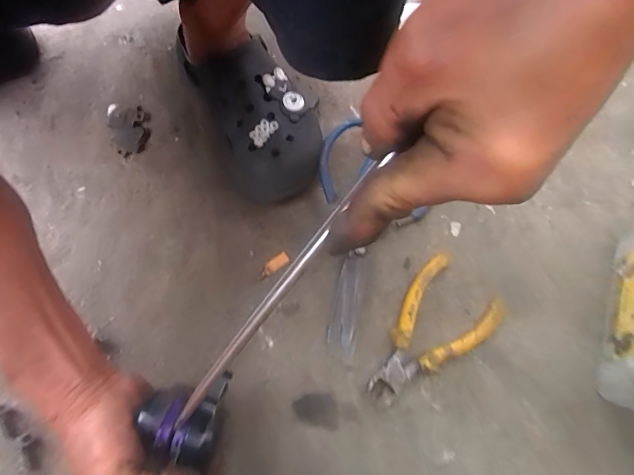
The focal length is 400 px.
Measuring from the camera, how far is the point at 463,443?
34.5cm

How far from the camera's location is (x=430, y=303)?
38.6 cm

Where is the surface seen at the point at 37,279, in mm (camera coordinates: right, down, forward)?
(-192, 29, 260)

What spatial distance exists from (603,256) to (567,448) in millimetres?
189

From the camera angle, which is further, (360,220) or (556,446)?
(556,446)

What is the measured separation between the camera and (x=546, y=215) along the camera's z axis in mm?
437

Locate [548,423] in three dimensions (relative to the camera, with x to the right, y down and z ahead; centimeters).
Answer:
(19.4, 15.7, 35.7)

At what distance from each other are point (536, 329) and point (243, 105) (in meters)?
0.34

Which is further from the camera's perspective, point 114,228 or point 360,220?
point 114,228

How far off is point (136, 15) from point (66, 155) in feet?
0.72

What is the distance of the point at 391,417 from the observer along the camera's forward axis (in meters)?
0.35

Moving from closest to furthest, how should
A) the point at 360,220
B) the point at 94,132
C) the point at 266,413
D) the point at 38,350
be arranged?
the point at 360,220
the point at 38,350
the point at 266,413
the point at 94,132

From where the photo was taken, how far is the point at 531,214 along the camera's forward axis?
43.4 centimetres

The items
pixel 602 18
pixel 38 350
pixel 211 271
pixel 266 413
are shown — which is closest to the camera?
pixel 602 18

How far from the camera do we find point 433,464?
0.34m

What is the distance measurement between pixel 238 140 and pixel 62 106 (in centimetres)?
22.8

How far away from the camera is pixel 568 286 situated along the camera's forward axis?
0.41m

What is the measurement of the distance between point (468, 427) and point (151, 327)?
0.29 m

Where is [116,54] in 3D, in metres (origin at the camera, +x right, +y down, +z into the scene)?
(-0.246, -0.224, 0.472)

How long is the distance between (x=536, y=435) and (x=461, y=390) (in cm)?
6.6

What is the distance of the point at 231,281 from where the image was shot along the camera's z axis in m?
0.38

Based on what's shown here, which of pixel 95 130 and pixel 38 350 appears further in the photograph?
pixel 95 130

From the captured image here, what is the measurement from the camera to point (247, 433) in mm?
335
